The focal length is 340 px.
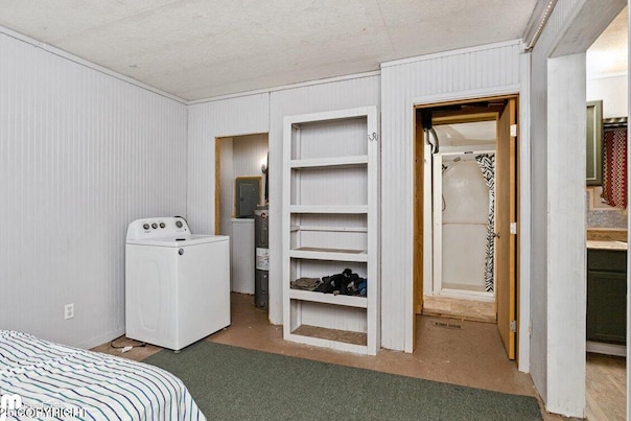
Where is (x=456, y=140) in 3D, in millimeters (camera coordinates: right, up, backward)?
(2259, 1128, -5471)

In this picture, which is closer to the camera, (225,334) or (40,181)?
(40,181)

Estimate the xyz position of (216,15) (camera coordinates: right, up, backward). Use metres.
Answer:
(-0.65, 1.28, -2.18)

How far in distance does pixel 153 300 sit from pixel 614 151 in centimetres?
435

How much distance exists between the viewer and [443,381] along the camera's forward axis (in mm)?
2384

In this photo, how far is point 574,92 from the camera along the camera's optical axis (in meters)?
1.98

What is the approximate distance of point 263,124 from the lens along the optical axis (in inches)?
143

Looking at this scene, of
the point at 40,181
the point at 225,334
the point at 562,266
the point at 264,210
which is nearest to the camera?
the point at 562,266

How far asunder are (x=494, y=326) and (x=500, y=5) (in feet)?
9.57

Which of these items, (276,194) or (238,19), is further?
(276,194)

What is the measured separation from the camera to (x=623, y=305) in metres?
2.69

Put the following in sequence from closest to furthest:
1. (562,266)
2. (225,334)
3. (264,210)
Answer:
1. (562,266)
2. (225,334)
3. (264,210)

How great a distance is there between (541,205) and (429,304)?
2448 mm

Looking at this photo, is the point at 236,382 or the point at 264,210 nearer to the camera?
the point at 236,382

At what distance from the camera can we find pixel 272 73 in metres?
3.17

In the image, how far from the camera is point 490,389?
229 centimetres

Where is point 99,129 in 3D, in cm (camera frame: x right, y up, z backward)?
(-191, 72, -293)

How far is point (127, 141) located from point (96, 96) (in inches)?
18.0

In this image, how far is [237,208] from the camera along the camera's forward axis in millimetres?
4952

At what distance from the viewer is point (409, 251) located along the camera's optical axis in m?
2.86

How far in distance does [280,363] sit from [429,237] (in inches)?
111

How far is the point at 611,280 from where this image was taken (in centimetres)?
274

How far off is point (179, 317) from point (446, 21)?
118 inches
